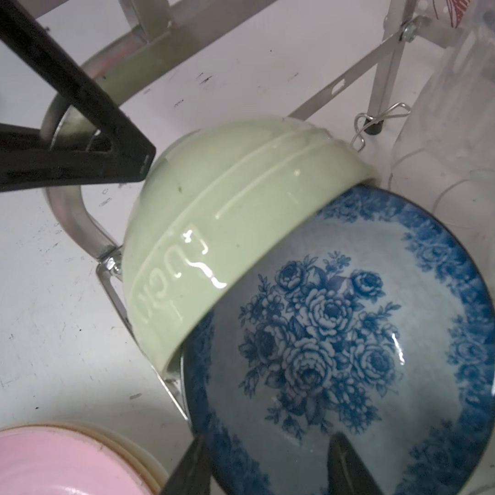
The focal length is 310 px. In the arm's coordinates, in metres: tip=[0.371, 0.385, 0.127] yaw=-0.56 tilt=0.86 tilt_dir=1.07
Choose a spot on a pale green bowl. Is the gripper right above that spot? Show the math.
Pale green bowl: at (226, 205)
Spot straight below the gripper: (277, 426)
Offset right in the picture ≈ -0.010 m
Offset up in the picture ≈ 0.062 m
Picture right, in the arm's axes = (cos(yaw), sin(yaw)) = (cos(-0.56), sin(-0.56)) = (0.847, -0.531)
Picture up, in the arm's axes = (-sin(yaw), cos(yaw)) = (0.531, 0.847)
Move = offset right · picture right + offset up · picture up = -0.010 · (0.847, -0.531) + 0.062 · (0.531, 0.847) = (0.024, 0.058) m
Target = tip + move = (0.371, 0.385) + (0.024, 0.058) = (0.395, 0.443) m
Distance to move = √(0.024² + 0.058²) = 0.063 m
Lined up (within 0.02 m)? 0.063 ≥ 0.02, so no
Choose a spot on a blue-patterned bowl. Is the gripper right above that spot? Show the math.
Blue-patterned bowl: at (345, 333)
Spot straight below the gripper: (277, 426)
Offset right in the picture ≈ 0.033 m
Offset up in the picture ≈ 0.040 m
Picture right, in the arm's axes = (cos(yaw), sin(yaw)) = (cos(-0.56), sin(-0.56)) = (0.847, -0.531)
Picture up, in the arm's axes = (-sin(yaw), cos(yaw)) = (0.531, 0.847)
Move = offset right · picture right + offset up · picture up = 0.033 · (0.847, -0.531) + 0.040 · (0.531, 0.847) = (0.049, 0.016) m
Target = tip + move = (0.371, 0.385) + (0.049, 0.016) = (0.420, 0.401) m
Distance to move = √(0.049² + 0.016²) = 0.052 m
Lined up (within 0.02 m)? 0.052 ≥ 0.02, so no
